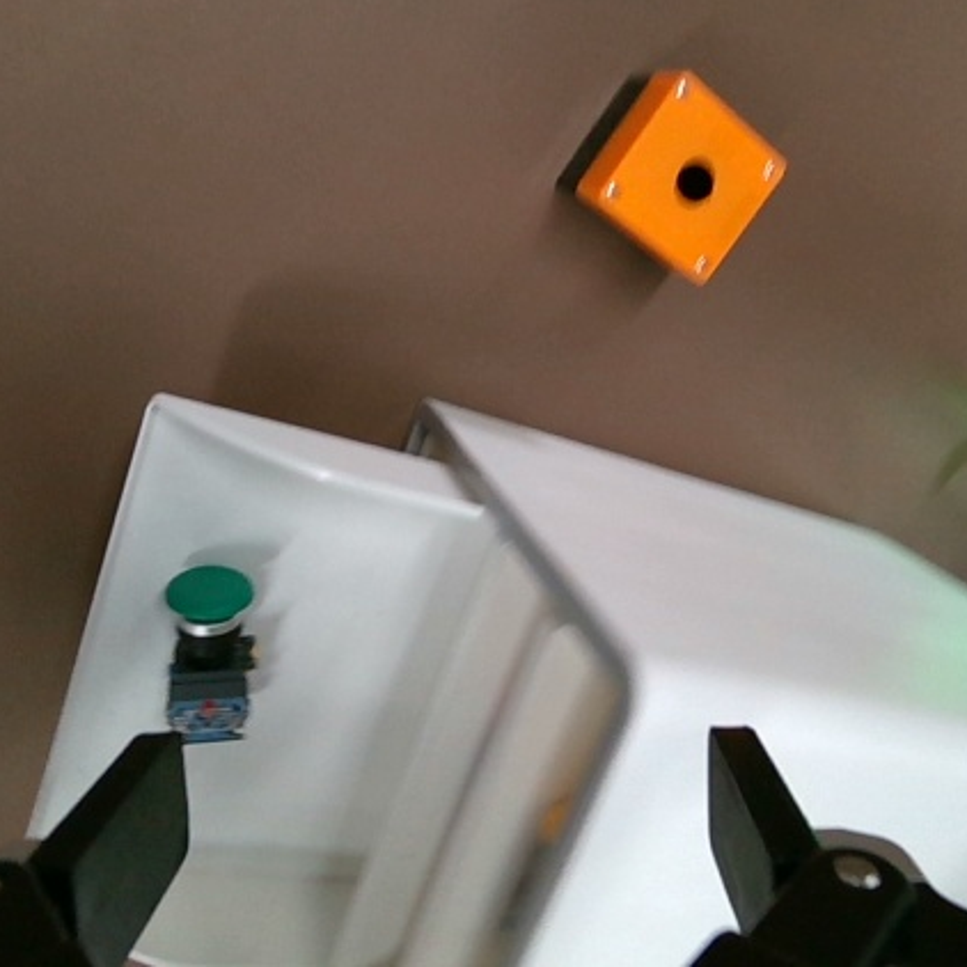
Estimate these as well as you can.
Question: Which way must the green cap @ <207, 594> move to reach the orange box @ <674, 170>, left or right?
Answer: Right.

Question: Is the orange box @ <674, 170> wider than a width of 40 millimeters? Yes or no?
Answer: Yes.

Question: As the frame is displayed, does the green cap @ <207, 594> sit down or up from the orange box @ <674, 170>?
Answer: Down.

